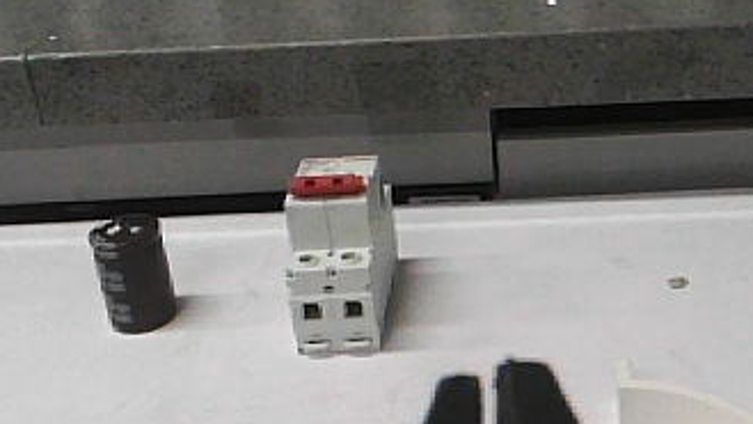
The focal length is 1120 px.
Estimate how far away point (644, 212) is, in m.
0.57
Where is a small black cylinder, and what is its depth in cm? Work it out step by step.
Position in the image: (129, 248)
Endpoints: (120, 216), (146, 330)
Size in pixels = √((146 − 120)² + (330 − 216)²) = 117 px
Real size ≈ 5.2 cm
Depth = focal length × real size / size in pixels = 1120 × 5.2 / 117 = 49.8 cm
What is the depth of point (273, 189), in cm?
60.1
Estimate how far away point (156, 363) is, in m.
0.48
